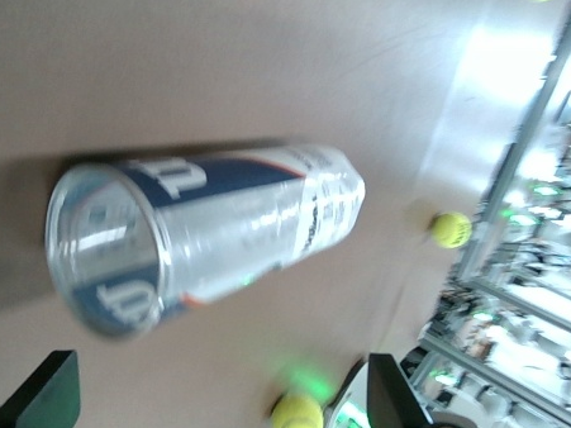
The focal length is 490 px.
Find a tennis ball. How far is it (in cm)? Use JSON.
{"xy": [295, 414], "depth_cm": 60.2}
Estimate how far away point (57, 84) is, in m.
0.199
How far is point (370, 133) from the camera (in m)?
0.505
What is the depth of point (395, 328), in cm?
114.9
